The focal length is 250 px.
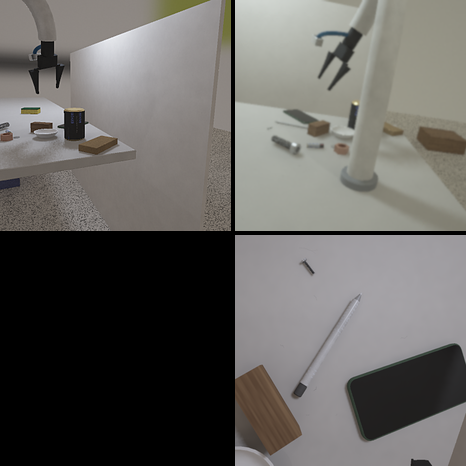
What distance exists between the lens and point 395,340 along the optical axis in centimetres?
31.6

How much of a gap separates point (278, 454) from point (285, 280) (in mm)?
192

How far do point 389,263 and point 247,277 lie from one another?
0.169m

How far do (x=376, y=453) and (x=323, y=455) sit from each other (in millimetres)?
64

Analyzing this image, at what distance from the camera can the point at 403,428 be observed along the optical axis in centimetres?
31.4

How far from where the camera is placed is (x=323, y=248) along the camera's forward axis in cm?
29.6

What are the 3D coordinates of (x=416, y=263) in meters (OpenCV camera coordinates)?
(0.084, -0.110, 0.329)

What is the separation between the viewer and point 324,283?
0.295 metres

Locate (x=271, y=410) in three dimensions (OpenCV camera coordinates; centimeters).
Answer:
(-7.5, 5.7, 23.6)

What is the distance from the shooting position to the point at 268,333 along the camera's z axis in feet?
0.901

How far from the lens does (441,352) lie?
0.323m

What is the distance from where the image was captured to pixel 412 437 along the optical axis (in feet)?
1.038

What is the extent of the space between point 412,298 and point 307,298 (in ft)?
0.437

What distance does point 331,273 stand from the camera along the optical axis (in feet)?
0.975

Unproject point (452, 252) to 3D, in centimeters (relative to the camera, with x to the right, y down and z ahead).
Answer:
(13.5, -13.1, 34.4)

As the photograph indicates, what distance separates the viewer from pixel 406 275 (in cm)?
32.4
